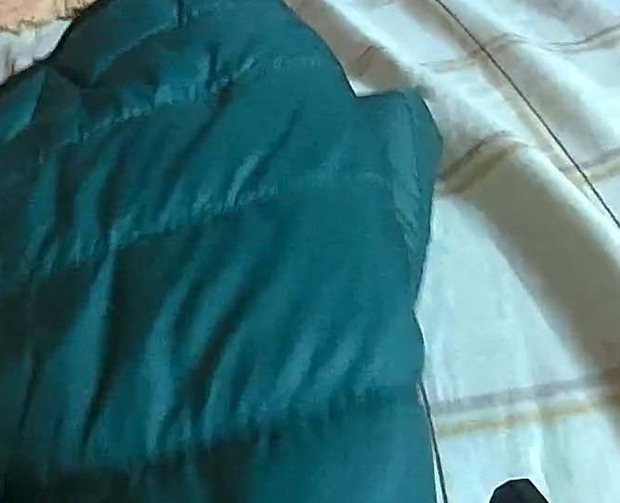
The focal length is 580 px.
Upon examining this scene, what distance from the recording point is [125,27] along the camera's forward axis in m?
0.178

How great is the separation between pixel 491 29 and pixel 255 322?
252 millimetres

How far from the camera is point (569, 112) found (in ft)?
0.752

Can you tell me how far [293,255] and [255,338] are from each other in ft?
0.060

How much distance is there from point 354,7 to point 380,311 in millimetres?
278

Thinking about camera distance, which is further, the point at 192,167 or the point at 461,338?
the point at 461,338

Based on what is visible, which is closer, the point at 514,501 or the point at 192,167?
the point at 514,501

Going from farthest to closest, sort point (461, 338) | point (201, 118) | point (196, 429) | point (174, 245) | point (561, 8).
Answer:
point (561, 8)
point (461, 338)
point (201, 118)
point (174, 245)
point (196, 429)

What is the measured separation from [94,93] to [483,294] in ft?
0.442

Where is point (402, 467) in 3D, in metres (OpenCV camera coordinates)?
(0.015, 0.034, 0.086)

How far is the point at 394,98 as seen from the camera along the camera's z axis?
0.177 m

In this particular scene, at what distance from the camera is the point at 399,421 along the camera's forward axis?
0.091m

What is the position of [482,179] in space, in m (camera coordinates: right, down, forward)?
(0.064, -0.027, 0.207)

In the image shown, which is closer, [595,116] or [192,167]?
[192,167]

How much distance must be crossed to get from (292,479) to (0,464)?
0.055m

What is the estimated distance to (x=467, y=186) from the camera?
211mm

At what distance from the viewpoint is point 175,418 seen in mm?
91

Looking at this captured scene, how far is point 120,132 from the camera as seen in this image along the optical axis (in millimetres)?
135

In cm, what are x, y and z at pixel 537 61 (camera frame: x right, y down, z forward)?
(11.2, -9.4, 25.7)

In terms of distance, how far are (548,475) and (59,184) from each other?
0.480 ft

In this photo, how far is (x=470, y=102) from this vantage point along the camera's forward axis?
227mm

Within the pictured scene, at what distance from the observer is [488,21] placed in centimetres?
29.1

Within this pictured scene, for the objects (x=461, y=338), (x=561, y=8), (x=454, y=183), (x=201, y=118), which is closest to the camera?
(x=201, y=118)
